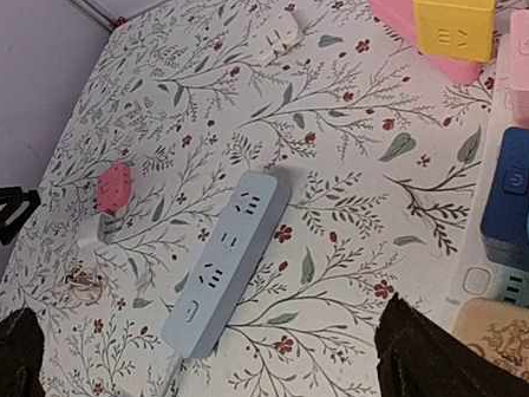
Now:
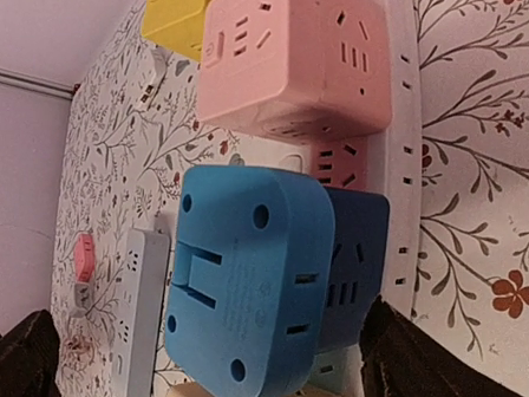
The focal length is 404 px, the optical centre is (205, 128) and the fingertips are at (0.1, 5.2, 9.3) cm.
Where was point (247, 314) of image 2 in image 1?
out of view
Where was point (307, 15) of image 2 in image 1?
out of view
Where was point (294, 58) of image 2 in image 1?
out of view
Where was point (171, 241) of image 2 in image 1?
[293, 194]
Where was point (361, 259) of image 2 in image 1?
out of view
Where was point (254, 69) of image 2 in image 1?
out of view
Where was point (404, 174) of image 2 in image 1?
out of view
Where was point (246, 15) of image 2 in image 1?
out of view
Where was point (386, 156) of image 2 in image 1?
out of view
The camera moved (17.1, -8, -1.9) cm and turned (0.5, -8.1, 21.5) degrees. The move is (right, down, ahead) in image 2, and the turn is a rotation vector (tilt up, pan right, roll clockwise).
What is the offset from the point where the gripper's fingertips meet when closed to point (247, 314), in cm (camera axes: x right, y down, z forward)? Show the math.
In image 1: out of view, so can't triangulate
Depth by eye: about 9.0 cm
Right of the camera: about 1.0 cm
Down from the camera: about 4.5 cm
Offset = (right, down, depth) - fingertips = (1.0, 4.5, 9.0) - (0.1, 5.2, 9.3) = (0.9, -0.7, -0.3) cm
Would closing now pinch that exact spot? yes
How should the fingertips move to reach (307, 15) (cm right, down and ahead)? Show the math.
In image 1: out of view, so can't triangulate
Depth by eye: about 13.3 cm
Right of the camera: about 3.5 cm
Down from the camera: about -3.9 cm
Offset = (right, down, depth) - fingertips = (3.5, -3.9, 13.3) - (0.1, 5.2, 9.3) = (3.4, -9.1, 4.0) cm
Would closing now pinch that exact spot? no
